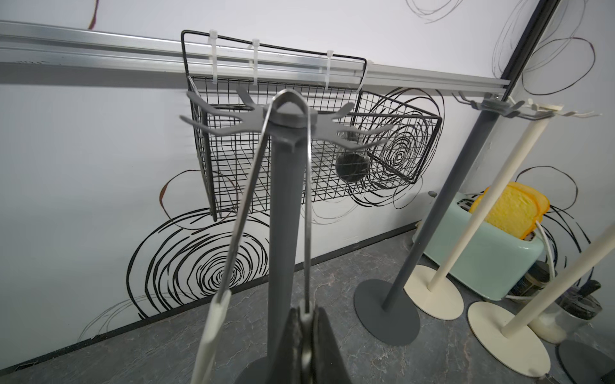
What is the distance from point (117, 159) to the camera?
29.1cm

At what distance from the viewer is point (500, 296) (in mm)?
496

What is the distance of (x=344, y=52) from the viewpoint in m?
0.35

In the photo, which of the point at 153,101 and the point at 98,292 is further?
the point at 98,292

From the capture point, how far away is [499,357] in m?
0.41

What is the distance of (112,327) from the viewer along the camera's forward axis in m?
0.40

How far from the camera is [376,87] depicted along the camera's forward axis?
42.2cm

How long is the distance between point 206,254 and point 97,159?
0.23 meters

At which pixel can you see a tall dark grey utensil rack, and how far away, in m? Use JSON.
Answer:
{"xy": [285, 216], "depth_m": 0.132}

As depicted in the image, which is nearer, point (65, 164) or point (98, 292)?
point (65, 164)

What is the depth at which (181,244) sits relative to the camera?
1.306 feet

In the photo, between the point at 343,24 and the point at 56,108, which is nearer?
the point at 56,108

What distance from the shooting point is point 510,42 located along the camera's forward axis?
53.2 centimetres

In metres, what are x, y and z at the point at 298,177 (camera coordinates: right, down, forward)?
(-0.004, -0.009, 0.121)

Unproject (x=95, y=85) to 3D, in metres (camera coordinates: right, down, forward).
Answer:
(-0.240, -0.117, 0.245)

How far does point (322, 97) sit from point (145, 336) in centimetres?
49.4

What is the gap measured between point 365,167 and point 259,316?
0.35 m

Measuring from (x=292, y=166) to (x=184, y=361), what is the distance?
1.362 ft
